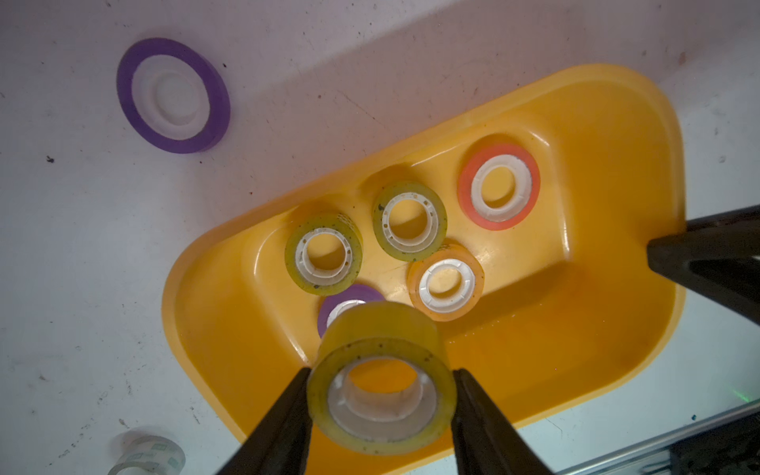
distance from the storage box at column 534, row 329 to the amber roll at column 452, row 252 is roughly 8.1 cm
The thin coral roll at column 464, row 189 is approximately 5.3 cm in width.
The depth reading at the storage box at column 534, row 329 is 18.9 cm.
